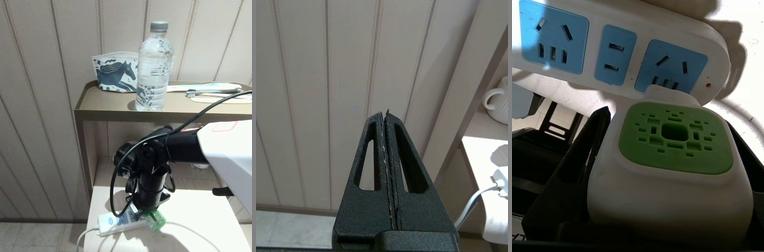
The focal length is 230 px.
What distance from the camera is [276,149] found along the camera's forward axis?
31.09 inches

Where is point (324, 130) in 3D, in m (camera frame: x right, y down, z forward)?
(-0.190, 0.017, 0.737)

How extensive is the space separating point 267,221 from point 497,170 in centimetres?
97.9

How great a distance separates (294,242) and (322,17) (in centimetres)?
89.2

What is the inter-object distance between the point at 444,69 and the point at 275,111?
509mm

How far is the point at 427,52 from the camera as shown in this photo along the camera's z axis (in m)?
0.583

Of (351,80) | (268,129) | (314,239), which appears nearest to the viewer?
(351,80)

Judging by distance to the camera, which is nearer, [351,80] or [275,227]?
[351,80]

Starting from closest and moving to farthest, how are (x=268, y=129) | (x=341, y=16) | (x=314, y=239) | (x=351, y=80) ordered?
(x=341, y=16) < (x=351, y=80) < (x=268, y=129) < (x=314, y=239)

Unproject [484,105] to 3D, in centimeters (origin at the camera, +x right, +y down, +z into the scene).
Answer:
(24.7, -5.0, 57.8)

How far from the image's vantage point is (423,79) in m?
0.629

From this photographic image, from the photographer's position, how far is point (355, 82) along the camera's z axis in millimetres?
630

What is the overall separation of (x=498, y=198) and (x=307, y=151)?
606 mm

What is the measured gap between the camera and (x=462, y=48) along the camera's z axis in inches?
22.71

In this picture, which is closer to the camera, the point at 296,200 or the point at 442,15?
the point at 442,15

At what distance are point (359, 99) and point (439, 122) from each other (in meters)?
0.235

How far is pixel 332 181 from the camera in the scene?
0.902 m

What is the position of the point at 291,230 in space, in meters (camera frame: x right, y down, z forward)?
(-0.400, 0.462, 0.971)

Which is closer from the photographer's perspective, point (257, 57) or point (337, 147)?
point (257, 57)

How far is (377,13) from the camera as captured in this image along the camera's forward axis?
524 mm

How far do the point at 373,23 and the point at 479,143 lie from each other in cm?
36.3

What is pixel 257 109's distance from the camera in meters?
0.677

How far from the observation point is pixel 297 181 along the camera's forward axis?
2.964ft
